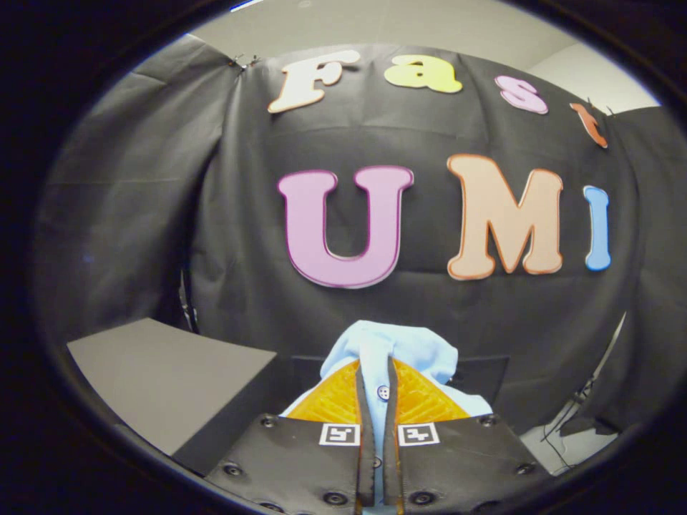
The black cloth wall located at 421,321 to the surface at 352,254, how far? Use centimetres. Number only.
24
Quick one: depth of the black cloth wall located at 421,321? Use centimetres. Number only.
49
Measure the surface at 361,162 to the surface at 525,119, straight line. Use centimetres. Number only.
51
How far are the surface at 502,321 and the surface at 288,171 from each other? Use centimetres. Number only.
67
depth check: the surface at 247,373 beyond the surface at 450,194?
no
